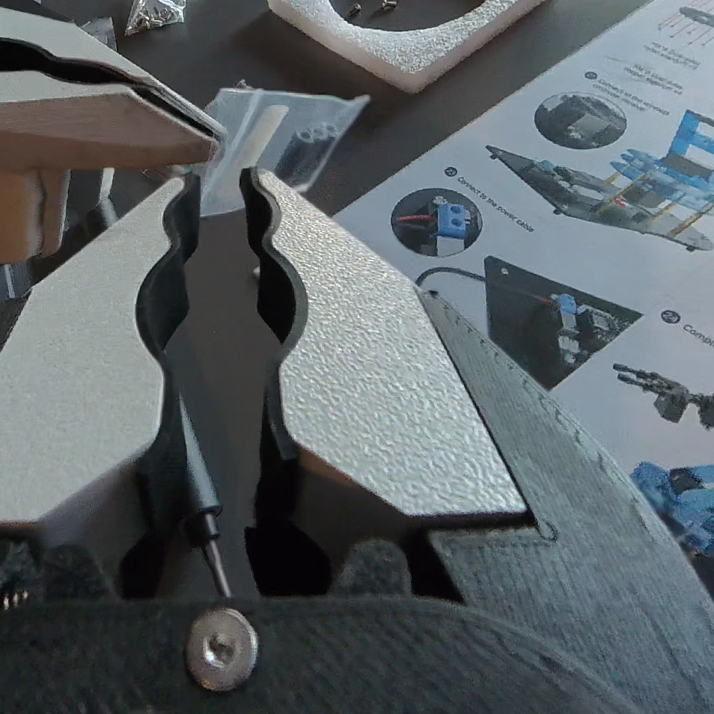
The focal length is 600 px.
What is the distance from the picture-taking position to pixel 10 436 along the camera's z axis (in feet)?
0.228

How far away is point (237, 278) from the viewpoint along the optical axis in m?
0.246

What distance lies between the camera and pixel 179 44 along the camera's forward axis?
1.020 ft

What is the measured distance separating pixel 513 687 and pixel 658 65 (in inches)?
11.86

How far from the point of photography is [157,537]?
20.5 centimetres

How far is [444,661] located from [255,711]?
1.6cm

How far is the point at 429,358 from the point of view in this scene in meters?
0.089

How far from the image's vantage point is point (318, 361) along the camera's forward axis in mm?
86

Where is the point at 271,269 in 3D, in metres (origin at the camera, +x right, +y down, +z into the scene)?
(-0.015, -0.016, 0.104)

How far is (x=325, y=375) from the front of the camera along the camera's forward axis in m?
0.084

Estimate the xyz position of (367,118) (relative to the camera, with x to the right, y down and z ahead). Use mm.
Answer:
(5, -115, 280)

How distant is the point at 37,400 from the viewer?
7.3 cm

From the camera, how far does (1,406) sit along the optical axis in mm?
72

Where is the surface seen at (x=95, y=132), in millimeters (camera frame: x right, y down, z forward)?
(-60, -51, 124)
